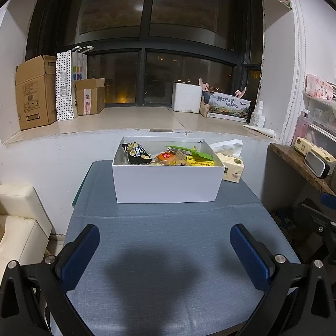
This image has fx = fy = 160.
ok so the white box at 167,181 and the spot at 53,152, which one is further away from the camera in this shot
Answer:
The spot at 53,152.
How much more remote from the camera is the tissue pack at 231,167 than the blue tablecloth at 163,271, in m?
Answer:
Around 0.263 m.
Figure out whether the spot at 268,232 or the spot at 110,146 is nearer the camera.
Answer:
The spot at 268,232.
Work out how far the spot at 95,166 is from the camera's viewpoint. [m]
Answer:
Around 0.571 m.
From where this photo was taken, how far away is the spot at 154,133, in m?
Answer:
Around 0.599 m.
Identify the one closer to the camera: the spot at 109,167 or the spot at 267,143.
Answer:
The spot at 109,167.
